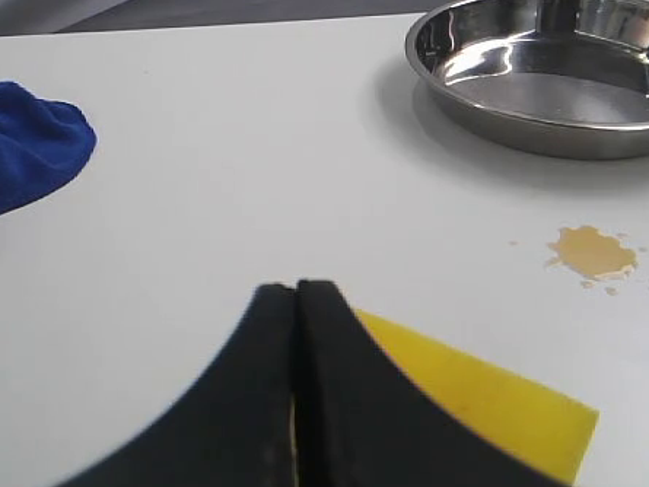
The camera sees the spot at pixel (x=150, y=217) at a depth of 43.7 centimetres.
In camera coordinates, the spot at pixel (x=24, y=94) has a depth of 49.9 centimetres.
In terms of distance to the camera, between the spot at pixel (x=401, y=306) and the spot at pixel (x=43, y=193) the larger belongs to the spot at pixel (x=43, y=193).
When the spot at pixel (x=302, y=126) and the spot at pixel (x=448, y=305) are compared by camera distance, the farther is the spot at pixel (x=302, y=126).
The scene depth at the spot at pixel (x=372, y=190) is 45.5 centimetres.
A string stretched from the spot at pixel (x=401, y=306) to the spot at pixel (x=372, y=190) would measure 10.2 centimetres.
